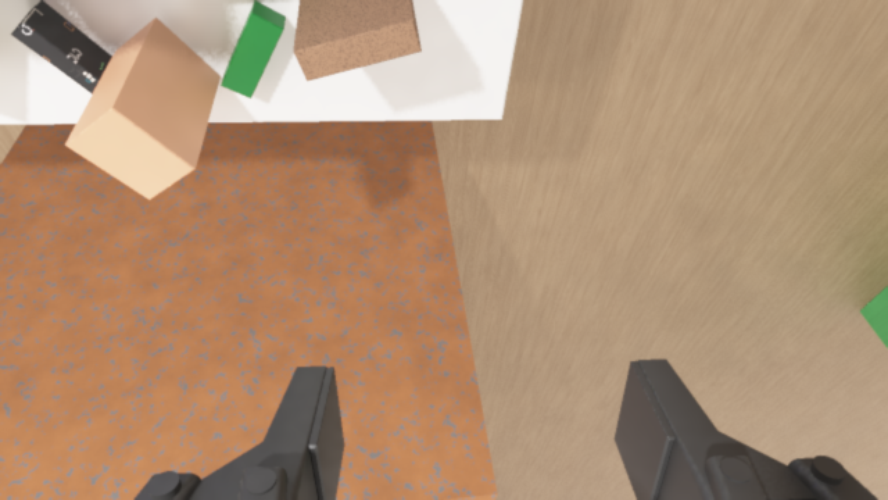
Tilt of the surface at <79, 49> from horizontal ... 90 deg
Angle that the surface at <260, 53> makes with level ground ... 0 deg
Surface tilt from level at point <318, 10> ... 90 deg
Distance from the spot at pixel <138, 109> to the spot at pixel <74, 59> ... 8.5 cm
